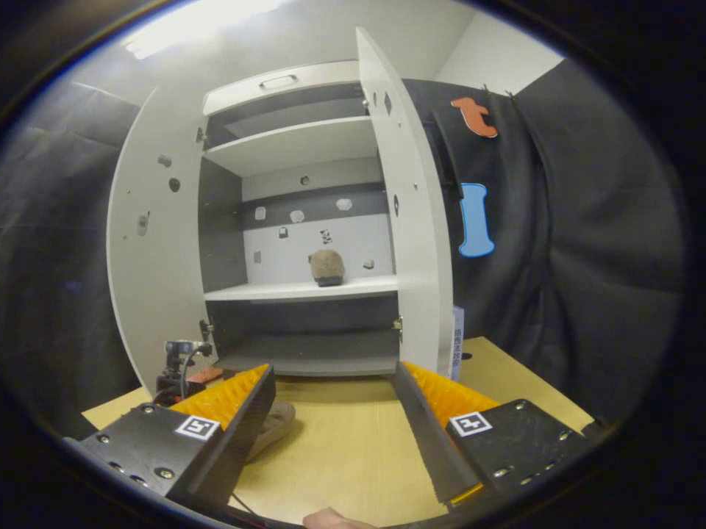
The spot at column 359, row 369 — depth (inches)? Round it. ~18 in
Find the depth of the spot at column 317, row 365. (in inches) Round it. ~19 in
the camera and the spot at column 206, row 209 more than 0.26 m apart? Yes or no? yes
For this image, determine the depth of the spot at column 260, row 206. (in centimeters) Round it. ~78 cm
